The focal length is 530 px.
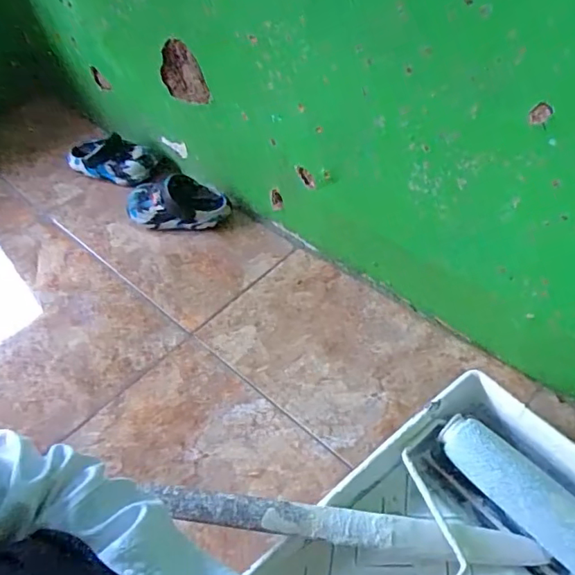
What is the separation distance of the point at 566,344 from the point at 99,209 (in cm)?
75.4

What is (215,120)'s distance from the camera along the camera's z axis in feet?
2.741

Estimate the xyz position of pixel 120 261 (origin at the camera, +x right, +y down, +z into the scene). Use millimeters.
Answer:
(-275, -43, 872)

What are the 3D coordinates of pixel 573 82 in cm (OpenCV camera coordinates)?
(23.3, -16.8, 43.3)

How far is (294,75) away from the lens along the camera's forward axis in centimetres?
65.1

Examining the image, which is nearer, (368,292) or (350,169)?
(350,169)

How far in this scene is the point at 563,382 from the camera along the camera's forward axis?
25.10 inches

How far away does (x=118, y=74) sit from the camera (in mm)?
958

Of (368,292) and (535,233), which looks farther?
(368,292)

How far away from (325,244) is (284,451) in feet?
1.085

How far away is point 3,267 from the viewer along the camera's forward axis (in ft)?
5.083

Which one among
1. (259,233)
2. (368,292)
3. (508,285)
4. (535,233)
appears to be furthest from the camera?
(259,233)

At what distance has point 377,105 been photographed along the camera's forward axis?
58.5cm

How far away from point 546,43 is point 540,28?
0.50 inches

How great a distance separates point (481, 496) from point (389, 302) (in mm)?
286

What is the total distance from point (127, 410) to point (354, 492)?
12.21 inches

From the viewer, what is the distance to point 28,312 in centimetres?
161.3

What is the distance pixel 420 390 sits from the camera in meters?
0.671

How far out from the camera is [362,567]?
0.512m

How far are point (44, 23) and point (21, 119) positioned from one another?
0.833 feet

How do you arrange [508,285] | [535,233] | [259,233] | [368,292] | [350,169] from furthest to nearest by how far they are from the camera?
[259,233] → [368,292] → [350,169] → [508,285] → [535,233]

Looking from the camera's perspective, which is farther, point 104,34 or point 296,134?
point 104,34

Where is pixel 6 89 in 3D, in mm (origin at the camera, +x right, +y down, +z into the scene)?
(-578, -407, 1093)
